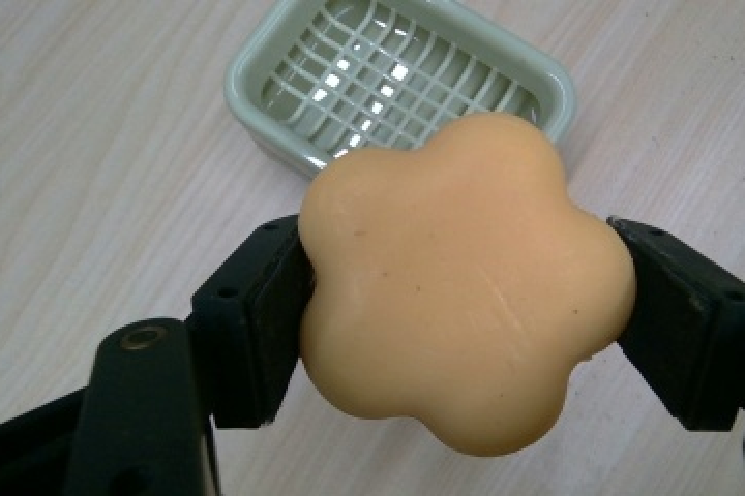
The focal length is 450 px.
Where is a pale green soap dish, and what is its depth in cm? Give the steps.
Pixel: (356, 71)
Edges: (226, 87), (572, 87)
Size in the image = 572 − 226 = 346 px
Actual size ≈ 13.1 cm
Depth = focal length × actual size ÷ size in the image = 450 × 13.1 ÷ 346 = 17.0 cm
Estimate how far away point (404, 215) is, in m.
0.080
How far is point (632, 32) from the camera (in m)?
0.203
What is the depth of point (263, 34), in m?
0.175
